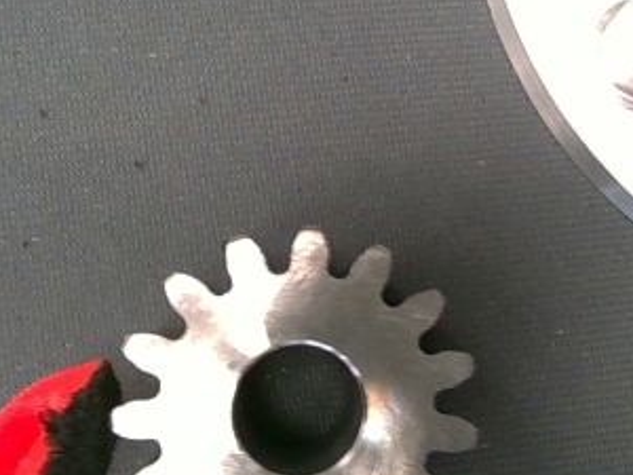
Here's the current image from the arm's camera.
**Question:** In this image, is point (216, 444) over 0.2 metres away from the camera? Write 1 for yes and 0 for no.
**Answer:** 0

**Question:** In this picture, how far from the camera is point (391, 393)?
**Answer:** about 0.107 metres

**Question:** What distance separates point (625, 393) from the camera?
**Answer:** about 0.118 metres

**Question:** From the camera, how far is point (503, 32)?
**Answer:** about 0.120 metres

